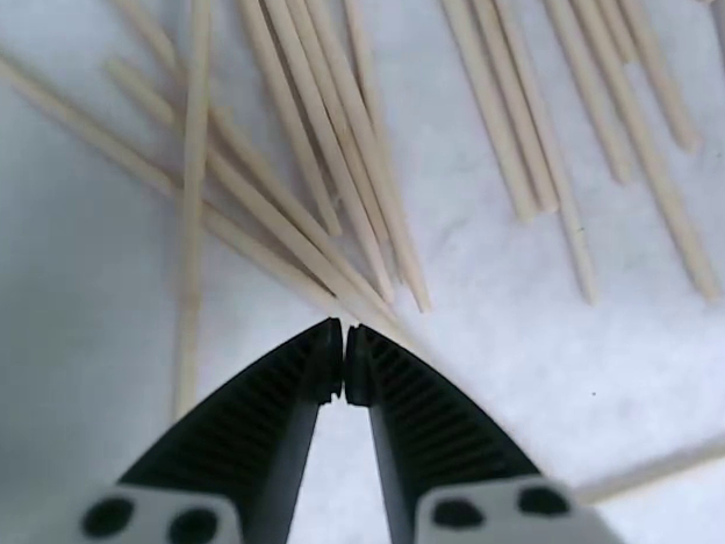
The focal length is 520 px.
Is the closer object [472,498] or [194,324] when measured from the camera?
[472,498]

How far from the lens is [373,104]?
0.164 meters

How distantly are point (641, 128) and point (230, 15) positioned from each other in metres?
0.138

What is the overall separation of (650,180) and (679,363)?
64 millimetres

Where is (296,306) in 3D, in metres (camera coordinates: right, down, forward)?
(-0.020, 0.011, 0.164)

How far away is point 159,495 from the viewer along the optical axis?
7.4 centimetres

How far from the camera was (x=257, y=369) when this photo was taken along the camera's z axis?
0.370 ft

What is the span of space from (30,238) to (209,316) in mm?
54

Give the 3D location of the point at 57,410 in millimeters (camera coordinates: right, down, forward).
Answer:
(-88, 40, 154)

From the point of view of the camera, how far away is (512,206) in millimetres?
172

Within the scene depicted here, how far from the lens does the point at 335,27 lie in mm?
163

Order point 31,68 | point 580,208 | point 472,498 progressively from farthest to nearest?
point 580,208 > point 31,68 > point 472,498

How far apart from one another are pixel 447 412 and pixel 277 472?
0.033 m

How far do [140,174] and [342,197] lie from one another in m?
0.059

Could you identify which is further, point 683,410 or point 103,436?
point 683,410

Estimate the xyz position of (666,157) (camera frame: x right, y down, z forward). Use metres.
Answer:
(0.105, -0.039, 0.179)

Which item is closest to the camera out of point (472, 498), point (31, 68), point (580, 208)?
point (472, 498)

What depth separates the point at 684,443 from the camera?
0.183 meters

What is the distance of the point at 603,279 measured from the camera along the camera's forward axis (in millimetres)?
177

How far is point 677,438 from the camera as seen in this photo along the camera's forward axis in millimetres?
182

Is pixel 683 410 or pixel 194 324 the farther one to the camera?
pixel 683 410

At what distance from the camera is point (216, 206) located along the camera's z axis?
0.160 meters

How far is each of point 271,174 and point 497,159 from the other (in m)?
0.074
